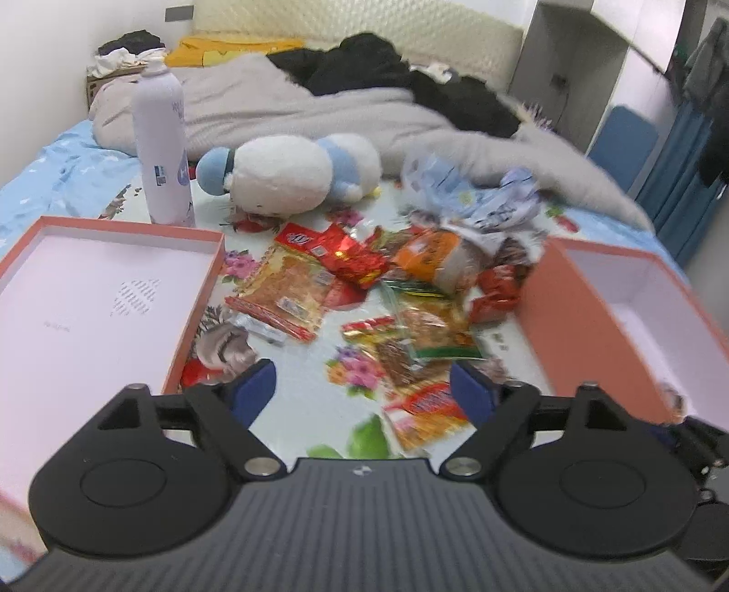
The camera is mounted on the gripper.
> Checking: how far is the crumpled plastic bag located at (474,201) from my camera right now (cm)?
56.4 centimeters
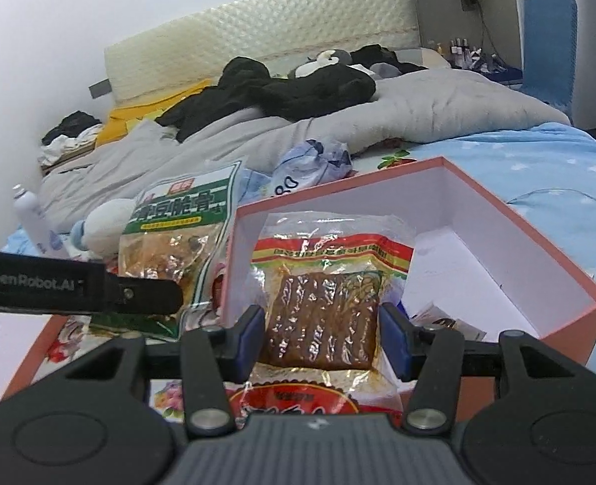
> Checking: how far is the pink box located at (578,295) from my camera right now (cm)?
24.7 centimeters
